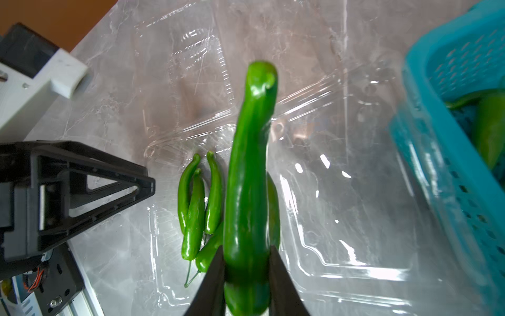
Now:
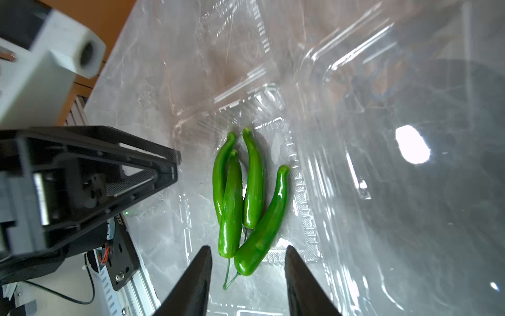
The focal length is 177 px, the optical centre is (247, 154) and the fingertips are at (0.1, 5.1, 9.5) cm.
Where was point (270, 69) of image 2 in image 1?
[234, 114]
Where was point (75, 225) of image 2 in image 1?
[65, 230]
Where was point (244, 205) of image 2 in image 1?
[206, 214]
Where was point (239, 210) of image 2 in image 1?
[201, 218]
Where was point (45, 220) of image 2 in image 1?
[41, 226]
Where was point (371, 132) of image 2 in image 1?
[297, 161]
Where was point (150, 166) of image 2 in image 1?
[134, 181]
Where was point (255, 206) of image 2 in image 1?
[215, 215]
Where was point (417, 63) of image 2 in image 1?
[322, 121]
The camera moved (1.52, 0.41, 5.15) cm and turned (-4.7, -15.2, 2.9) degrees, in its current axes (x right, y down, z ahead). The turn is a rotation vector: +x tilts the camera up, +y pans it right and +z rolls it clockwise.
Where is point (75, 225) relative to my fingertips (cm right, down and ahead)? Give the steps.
Same point in image 1: (65, 230)
Lens distortion: small
Without the rotation = (65, 230) rotated by (4.7, 15.2, -2.9) degrees = (148, 207)
Parallax in x = 148 − 75 = 73 px
Pixels from centre = 148 − 247 = -99 px
Depth = (focal length × move right − pixels from centre × move ahead) / parallax = (177 × 1.52 − (-99) × 5.15) / 73 = (269.04 − (-509.85)) / 73 = 778.89 / 73 = 10.7 cm
Right of the camera ≈ -10.4 cm
Down from the camera ≈ 4.0 cm
Offset = (right, down, depth) − fingertips = (-10.4, 4.0, 10.7) − (0.1, 5.1, 9.5) = (-10.5, -1.1, 1.2) cm
Would closing now pinch that exact spot? no
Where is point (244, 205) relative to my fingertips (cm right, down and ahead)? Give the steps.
Same point in image 1: (206, 214)
Lens distortion: small, but non-square pixels can throw off triangulation
Estimated depth ≈ 18.6 cm
Right of the camera ≈ -0.3 cm
Down from the camera ≈ 4.9 cm
Offset = (right, down, depth) − fingertips = (-0.3, 4.9, 18.6) − (0.1, 5.1, 9.5) = (-0.4, -0.2, 9.1) cm
Would closing now pinch that exact spot? no
